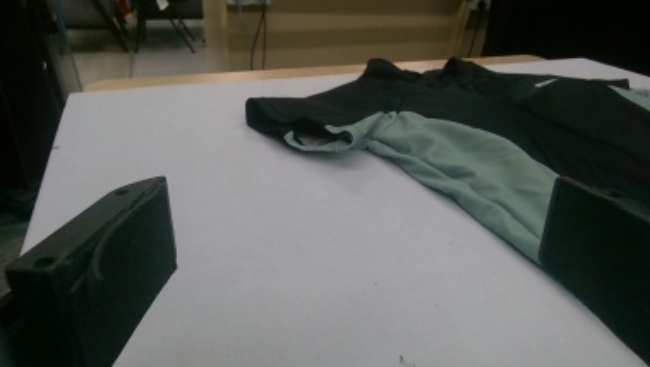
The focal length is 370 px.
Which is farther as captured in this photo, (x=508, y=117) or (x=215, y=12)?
(x=215, y=12)

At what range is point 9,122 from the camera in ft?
3.480

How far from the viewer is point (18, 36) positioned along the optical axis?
1049 mm

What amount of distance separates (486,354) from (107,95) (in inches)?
15.48

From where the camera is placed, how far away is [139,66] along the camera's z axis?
268.3cm

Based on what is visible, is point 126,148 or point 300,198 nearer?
point 300,198

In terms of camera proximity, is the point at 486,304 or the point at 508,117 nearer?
the point at 486,304

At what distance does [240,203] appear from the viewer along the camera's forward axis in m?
0.239

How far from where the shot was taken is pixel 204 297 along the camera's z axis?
17.7 centimetres

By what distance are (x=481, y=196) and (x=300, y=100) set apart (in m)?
0.186

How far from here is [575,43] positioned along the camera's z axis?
1228mm

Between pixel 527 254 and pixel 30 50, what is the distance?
1396 mm

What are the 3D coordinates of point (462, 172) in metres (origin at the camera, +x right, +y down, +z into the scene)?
(0.096, -0.008, 0.263)

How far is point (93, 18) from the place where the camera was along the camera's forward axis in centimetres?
277.9

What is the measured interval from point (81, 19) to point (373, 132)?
129.61 inches

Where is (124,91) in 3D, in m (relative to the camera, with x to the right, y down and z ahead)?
(-0.207, -0.095, 0.379)

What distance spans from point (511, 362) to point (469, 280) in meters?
0.046

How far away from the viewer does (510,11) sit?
4.801 feet

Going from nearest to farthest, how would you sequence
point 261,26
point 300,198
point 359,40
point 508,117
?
point 300,198 → point 508,117 → point 261,26 → point 359,40

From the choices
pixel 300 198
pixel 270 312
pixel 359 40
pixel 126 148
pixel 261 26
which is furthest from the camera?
pixel 359 40

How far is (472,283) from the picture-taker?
0.197 metres

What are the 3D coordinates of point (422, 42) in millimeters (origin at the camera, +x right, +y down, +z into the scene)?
(495, -717, 1893)

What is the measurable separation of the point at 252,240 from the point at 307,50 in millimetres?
1600
